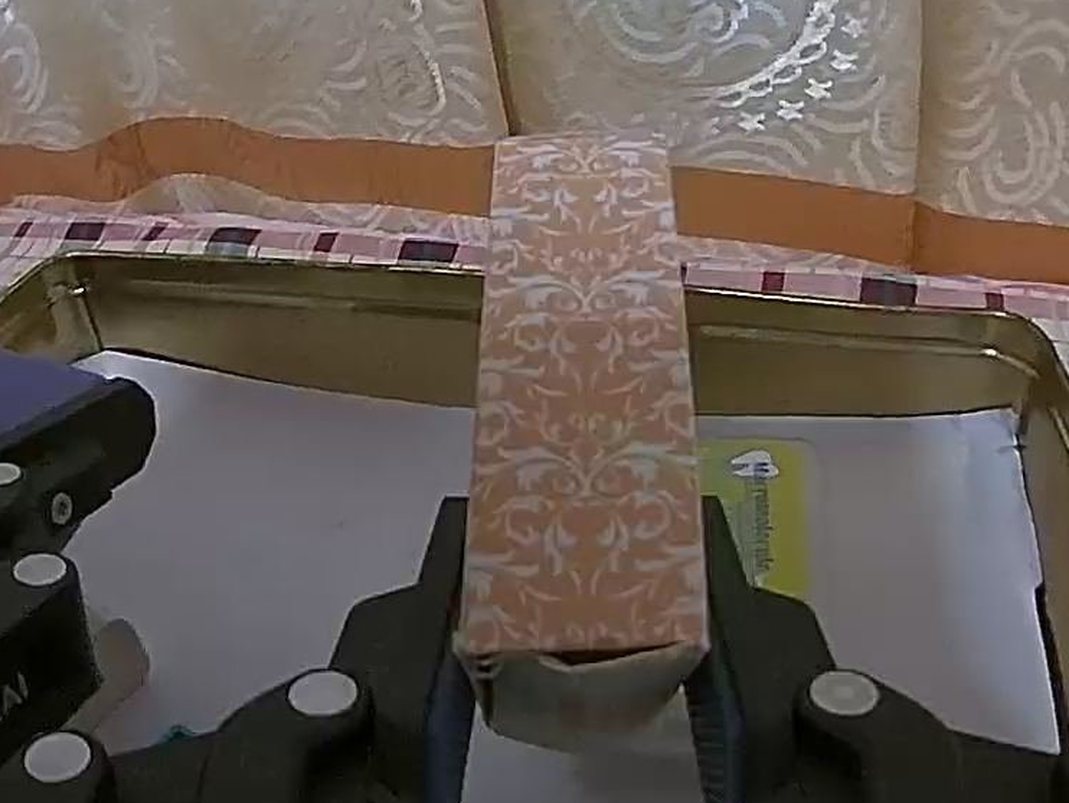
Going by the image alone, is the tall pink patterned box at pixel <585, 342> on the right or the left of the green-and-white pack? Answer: Left.
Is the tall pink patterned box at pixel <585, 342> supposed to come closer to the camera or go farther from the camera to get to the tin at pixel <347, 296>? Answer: Farther.
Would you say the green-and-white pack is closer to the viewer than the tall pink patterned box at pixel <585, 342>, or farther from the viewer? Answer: Farther.
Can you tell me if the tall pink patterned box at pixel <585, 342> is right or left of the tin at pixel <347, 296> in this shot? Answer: Right.
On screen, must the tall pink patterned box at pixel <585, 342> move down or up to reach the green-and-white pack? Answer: Down.
